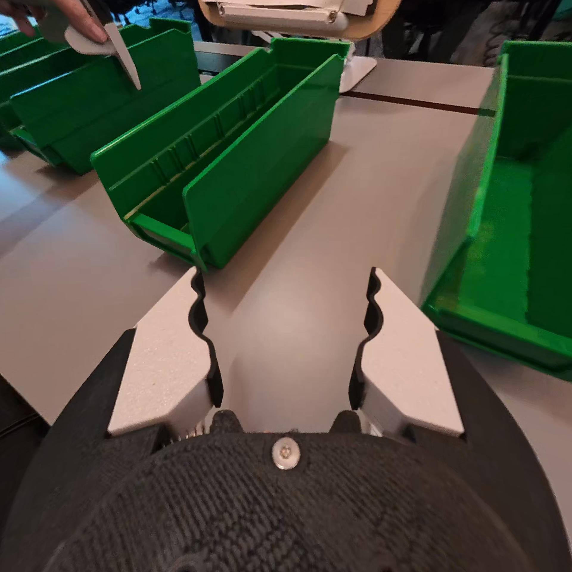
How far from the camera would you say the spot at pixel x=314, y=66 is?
Looks like 297 mm.
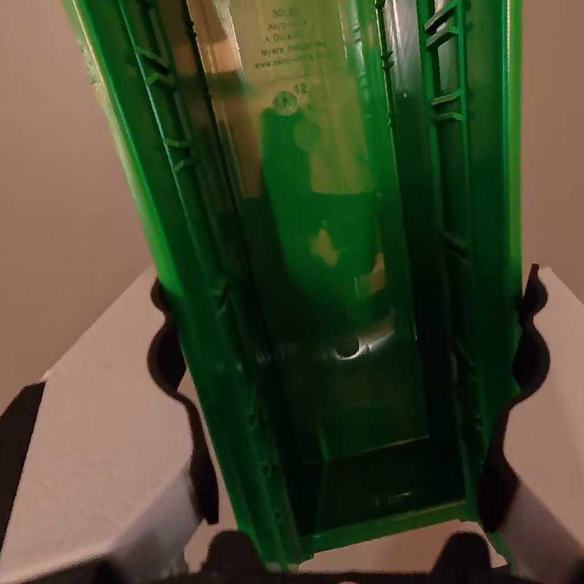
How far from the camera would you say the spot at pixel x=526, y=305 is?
Looks like 114 mm.
